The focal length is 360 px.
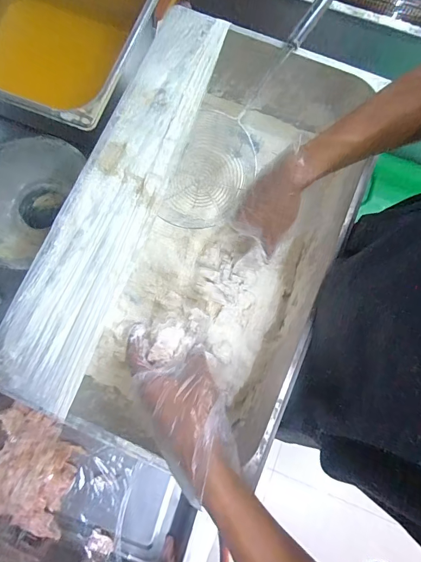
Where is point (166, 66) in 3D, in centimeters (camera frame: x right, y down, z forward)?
(-5.6, -27.6, 43.8)

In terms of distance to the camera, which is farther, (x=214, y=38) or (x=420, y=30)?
(x=420, y=30)

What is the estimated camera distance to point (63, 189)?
1.805ft

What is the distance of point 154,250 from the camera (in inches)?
21.57

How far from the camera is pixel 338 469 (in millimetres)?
374

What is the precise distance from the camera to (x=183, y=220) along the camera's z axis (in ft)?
1.801

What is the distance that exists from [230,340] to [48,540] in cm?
34.7

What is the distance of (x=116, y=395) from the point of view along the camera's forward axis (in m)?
0.487

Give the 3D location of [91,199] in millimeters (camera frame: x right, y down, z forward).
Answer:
(-142, -99, 417)

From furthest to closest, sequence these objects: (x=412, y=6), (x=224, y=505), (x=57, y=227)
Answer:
(x=412, y=6) → (x=57, y=227) → (x=224, y=505)

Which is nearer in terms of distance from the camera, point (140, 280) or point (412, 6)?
point (140, 280)

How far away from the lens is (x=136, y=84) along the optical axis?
1.421 feet

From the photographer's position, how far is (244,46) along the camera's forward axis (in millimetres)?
465

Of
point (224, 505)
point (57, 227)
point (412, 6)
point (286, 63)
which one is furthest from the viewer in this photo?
point (412, 6)

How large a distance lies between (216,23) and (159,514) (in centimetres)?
67.2

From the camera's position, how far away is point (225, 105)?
0.575 meters

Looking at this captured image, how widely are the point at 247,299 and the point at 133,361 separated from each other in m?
0.181

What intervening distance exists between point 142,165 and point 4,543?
18.93 inches

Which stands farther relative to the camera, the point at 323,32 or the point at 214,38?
the point at 323,32

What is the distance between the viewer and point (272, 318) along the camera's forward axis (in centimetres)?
48.9

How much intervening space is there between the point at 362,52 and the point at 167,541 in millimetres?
838

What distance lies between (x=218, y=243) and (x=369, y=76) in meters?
0.295

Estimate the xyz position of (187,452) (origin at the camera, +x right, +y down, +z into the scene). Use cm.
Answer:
(-2.0, 15.1, 32.9)
